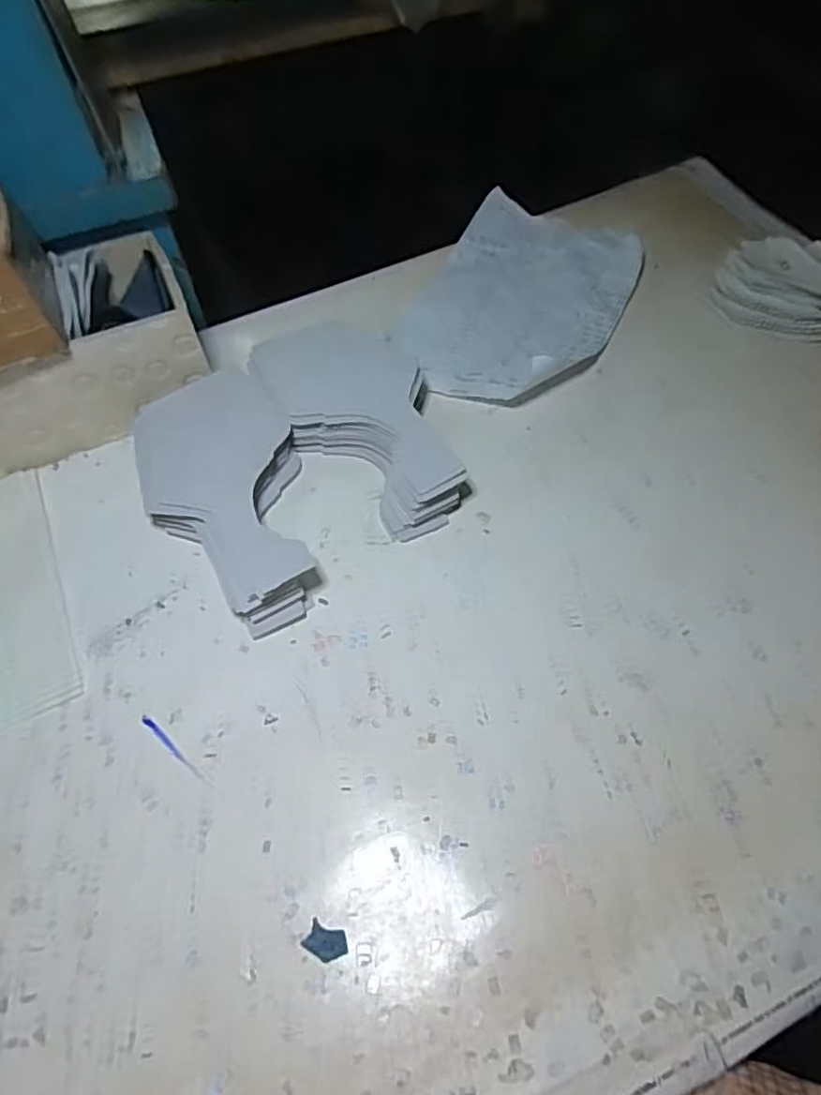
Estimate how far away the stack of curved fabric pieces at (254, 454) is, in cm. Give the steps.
Edges: (147, 517), (421, 373)
True size ~ 22.6 cm
Size in pixels = sqrt((421 - 147)**2 + (517 - 373)**2) = 310 px
Focal length ~ 680 px
Distance = focal length * true size / size in pixels = 680 * 22.6 / 310 = 49.6 cm
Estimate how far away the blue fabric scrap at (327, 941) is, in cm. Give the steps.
Edges: (308, 932), (347, 954)
True size ~ 2.2 cm
Size in pixels = sqrt((347 - 308)**2 + (954 - 932)**2) = 45 px
Distance = focal length * true size / size in pixels = 680 * 2.2 / 45 = 33.2 cm
